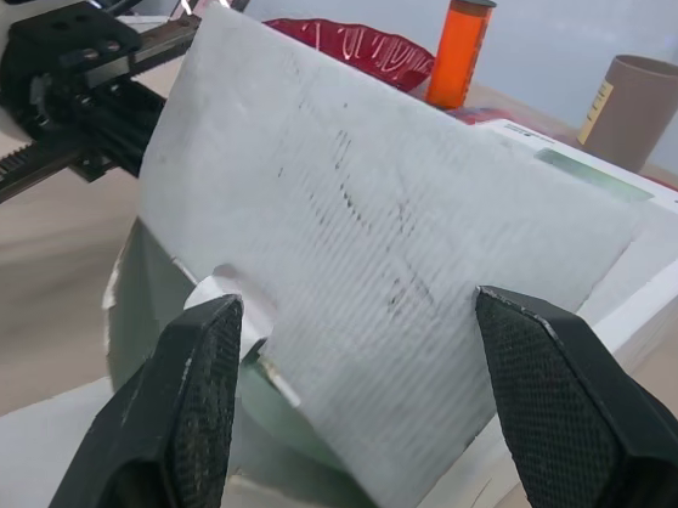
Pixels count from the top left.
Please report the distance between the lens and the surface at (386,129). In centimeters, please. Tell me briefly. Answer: Its depth is about 11.8 centimeters.
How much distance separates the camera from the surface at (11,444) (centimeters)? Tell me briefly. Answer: It's roughly 18.6 centimeters from the lens.
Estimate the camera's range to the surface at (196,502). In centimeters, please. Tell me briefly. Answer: Maybe 6.5 centimeters.
